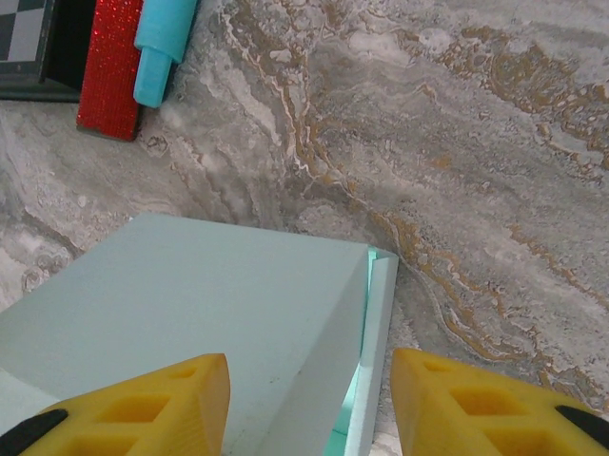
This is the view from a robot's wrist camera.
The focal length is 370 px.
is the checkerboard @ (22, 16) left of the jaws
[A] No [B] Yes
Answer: [B]
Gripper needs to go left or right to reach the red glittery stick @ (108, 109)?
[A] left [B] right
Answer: [A]
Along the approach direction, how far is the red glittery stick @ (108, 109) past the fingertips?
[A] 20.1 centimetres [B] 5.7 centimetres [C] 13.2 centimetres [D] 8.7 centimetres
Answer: [A]
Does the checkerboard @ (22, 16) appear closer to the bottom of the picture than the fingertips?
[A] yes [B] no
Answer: [B]
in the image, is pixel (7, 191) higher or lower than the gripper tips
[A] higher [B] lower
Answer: [A]
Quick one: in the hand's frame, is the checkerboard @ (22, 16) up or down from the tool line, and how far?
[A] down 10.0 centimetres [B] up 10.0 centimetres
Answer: [B]
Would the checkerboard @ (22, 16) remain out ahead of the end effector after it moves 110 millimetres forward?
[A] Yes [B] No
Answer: [A]
